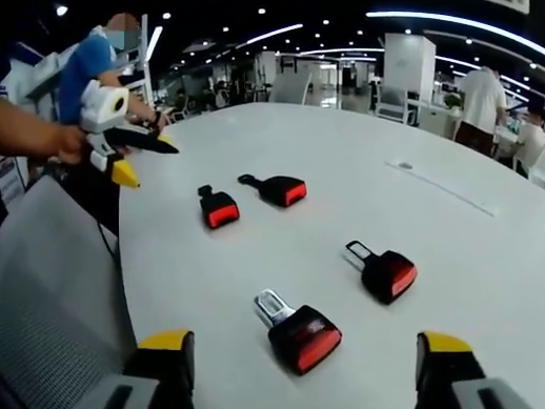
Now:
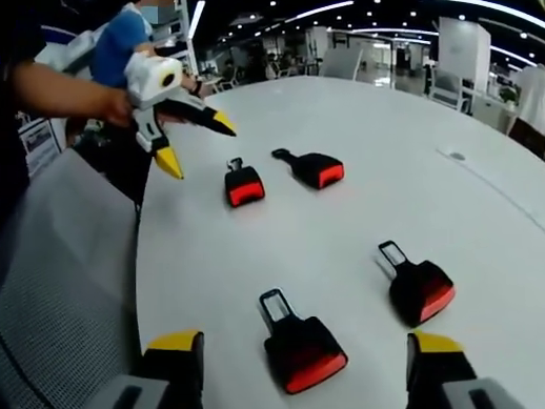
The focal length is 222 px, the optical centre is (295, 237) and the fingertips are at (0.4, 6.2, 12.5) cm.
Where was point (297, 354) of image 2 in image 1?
[299, 335]
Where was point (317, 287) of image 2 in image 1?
[299, 284]
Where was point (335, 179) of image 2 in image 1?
[299, 197]
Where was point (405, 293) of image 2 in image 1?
[375, 277]
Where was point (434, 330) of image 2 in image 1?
[405, 305]
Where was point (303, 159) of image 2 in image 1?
[268, 182]
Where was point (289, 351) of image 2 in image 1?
[292, 337]
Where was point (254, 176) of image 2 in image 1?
[227, 199]
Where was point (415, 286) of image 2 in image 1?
[382, 270]
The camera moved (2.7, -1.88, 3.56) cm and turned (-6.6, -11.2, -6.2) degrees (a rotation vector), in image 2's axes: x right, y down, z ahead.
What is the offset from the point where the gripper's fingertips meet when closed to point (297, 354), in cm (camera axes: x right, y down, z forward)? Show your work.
In image 1: (299, 335)
Lens distortion: too large to triangulate
Depth by eye: about 13.3 cm
Right of the camera: about 0.1 cm
Down from the camera: about 7.8 cm
Offset = (right, down, depth) - fingertips = (0.1, 7.8, 13.3) - (0.4, 6.2, 12.5) = (-0.3, 1.6, 0.8) cm
Between the fingers? maybe
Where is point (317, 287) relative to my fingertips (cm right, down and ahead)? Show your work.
In image 1: (299, 284)
Lens distortion: small
Without the rotation = (299, 284) rotated by (6.6, 11.2, 6.2) degrees = (339, 261)
Parallax in y = 261 - 287 = -26 px
Pixels from centre = 261 - 237 = 24 px
Depth = (focal length * move down - pixels from centre * move ahead) / parallax = (222 * (-1.88) - 24 * 3.56) / (-26) = (-417.36 - 85.44) / (-26) = -502.8 / (-26) = 19.3 cm
Right of the camera: about 1.9 cm
Down from the camera: about 4.5 cm
Offset = (right, down, depth) - fingertips = (1.9, 4.5, 19.3) - (0.4, 6.2, 12.5) = (1.5, -1.7, 6.8) cm
Between the fingers? no
